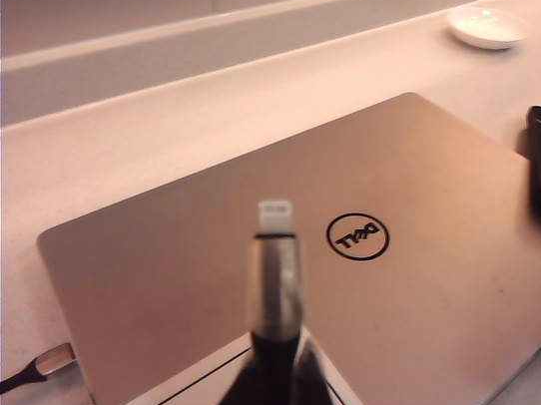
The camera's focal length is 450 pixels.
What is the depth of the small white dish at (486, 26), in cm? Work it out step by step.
Actual span ≈ 9.7 cm
Edges: (449, 24), (524, 32)
Span in the image = √((524 − 449)² + (32 − 24)²) = 75 px
Depth = focal length × actual span ÷ span in the image = 450 × 9.7 ÷ 75 = 58.2 cm
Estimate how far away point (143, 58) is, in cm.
42.4
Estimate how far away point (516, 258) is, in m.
0.28
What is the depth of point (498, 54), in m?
0.55
